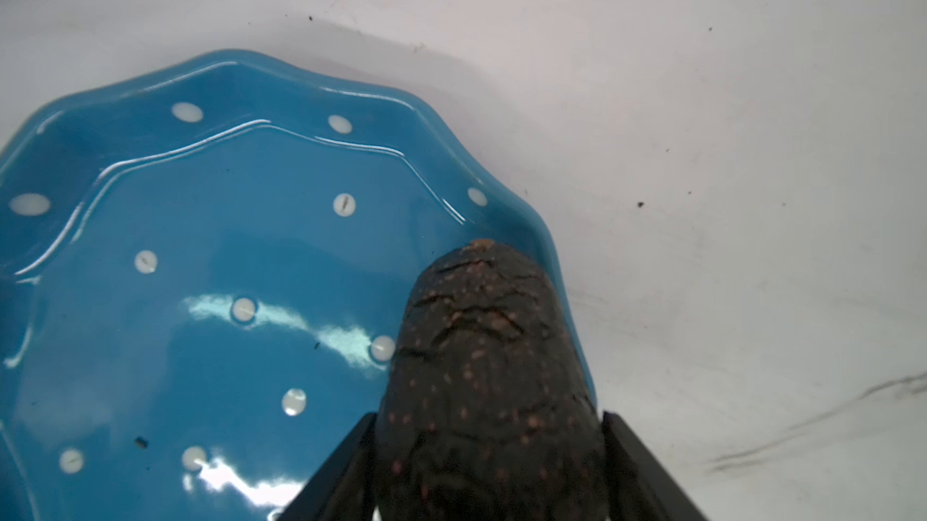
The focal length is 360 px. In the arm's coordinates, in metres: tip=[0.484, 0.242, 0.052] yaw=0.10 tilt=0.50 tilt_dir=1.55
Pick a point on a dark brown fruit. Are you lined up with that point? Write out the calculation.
Dark brown fruit: pixel (490, 483)
Spot straight below the gripper: (493, 441)
Error right in the image: about -0.003 m
Error up in the image: about 0.008 m, ignoring height (the point only appears below the landing spot because of the viewpoint)
Image right, in the arm's axes = (cos(yaw), sin(yaw)) = (cos(0.10), sin(0.10)) = (0.995, 0.100)
Image up, in the arm's axes = (-sin(yaw), cos(yaw)) = (-0.100, 0.995)
Move = error right * image right + error up * image up = -0.003 * (0.995, 0.100) + 0.008 * (-0.100, 0.995) = (-0.004, 0.008) m
Goal = tip + move = (0.484, 0.242) + (-0.004, 0.008) = (0.480, 0.250) m
Length of the move = sqrt((-0.004)^2 + 0.008^2) = 0.009 m
Lined up (within 0.02 m)? 0.009 < 0.02, so yes
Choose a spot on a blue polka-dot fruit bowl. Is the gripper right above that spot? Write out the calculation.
Blue polka-dot fruit bowl: pixel (226, 204)
Spot straight below the gripper: (493, 441)
Error right in the image: about -0.080 m
Error up in the image: about 0.060 m
Image right, in the arm's axes = (cos(yaw), sin(yaw)) = (cos(0.10), sin(0.10)) = (0.995, 0.100)
Image up, in the arm's axes = (-sin(yaw), cos(yaw)) = (-0.100, 0.995)
Move = error right * image right + error up * image up = -0.080 * (0.995, 0.100) + 0.060 * (-0.100, 0.995) = (-0.086, 0.052) m
Goal = tip + move = (0.484, 0.242) + (-0.086, 0.052) = (0.398, 0.294) m
Length of the move = sqrt((-0.086)^2 + 0.052^2) = 0.100 m
Lined up (within 0.02 m)? 0.100 >= 0.02, so no
